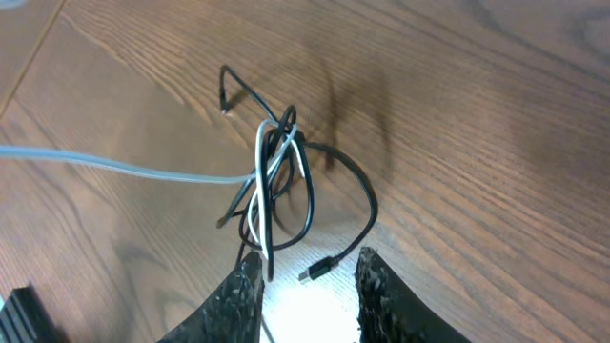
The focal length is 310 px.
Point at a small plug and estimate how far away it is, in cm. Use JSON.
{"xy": [322, 266], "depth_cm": 30.7}
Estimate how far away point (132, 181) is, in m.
0.443
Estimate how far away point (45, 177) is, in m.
0.536
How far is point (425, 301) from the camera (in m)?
0.265
